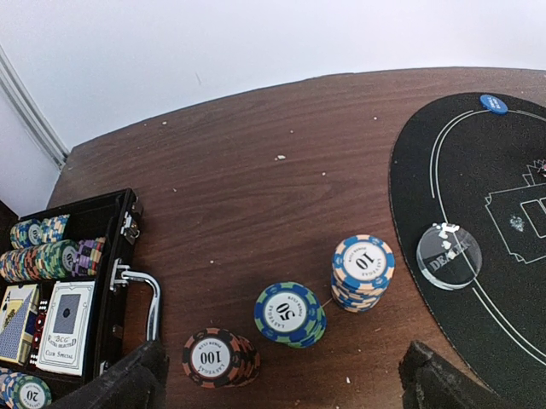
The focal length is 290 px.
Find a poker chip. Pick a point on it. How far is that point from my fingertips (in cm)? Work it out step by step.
Where the fingertips would meet: pixel (283, 361), depth ≈ 9.3 cm
Poker chip: pixel (363, 263), depth ≈ 17.8 cm
Ahead = object depth − fingertip depth = 17.8 − 9.3 = 8.5 cm
Right of the fingertips ≈ 5.2 cm
Down from the fingertips ≈ -2.0 cm
Straight-line distance = √(ahead² + right² + down²) = √(8.5² + 5.2² + (-2.0)²) = 10.2 cm
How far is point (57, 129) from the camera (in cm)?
41.3
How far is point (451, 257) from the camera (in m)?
0.21
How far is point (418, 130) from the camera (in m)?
0.32
